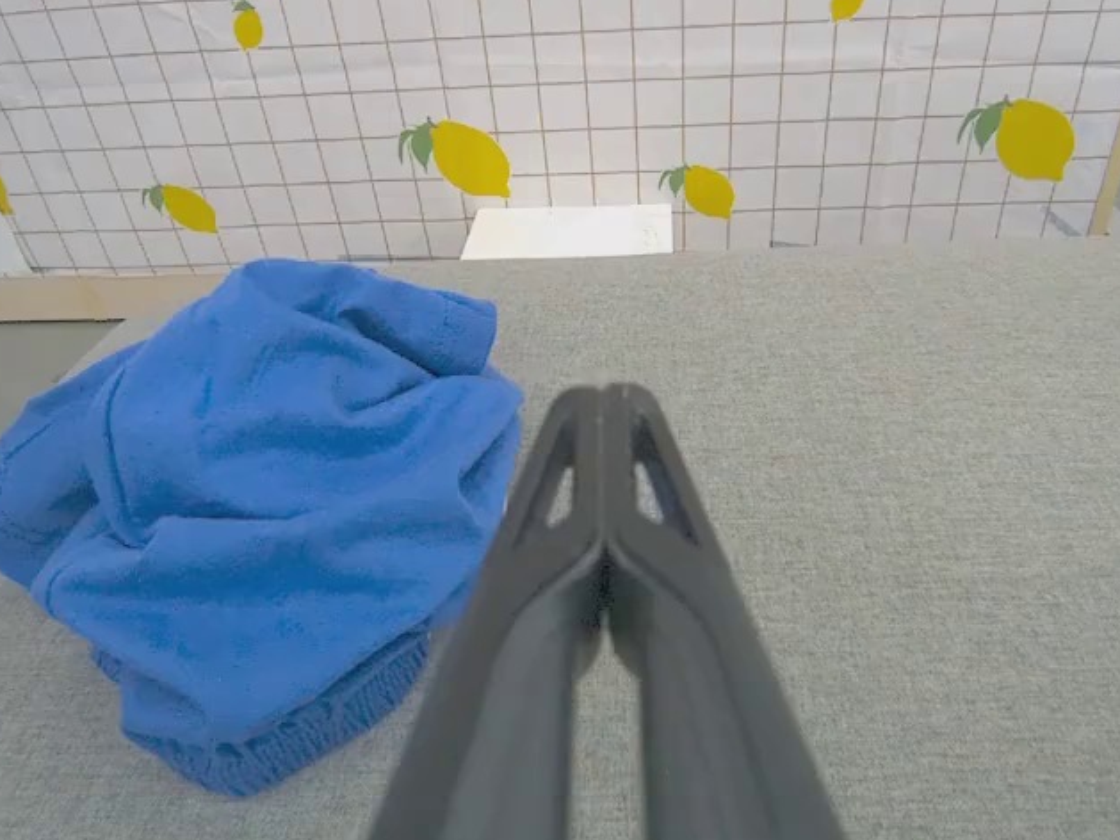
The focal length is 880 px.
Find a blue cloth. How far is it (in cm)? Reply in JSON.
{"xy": [243, 492], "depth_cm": 24.2}
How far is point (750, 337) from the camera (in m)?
0.39
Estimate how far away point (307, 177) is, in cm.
98.5
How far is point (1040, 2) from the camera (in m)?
0.82
